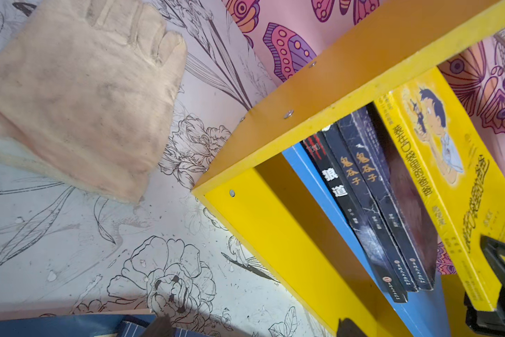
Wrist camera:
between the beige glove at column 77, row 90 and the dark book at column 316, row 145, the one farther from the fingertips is the beige glove.
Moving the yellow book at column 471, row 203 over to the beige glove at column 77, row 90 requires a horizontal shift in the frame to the left.
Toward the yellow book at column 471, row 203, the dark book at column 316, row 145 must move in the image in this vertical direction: down.
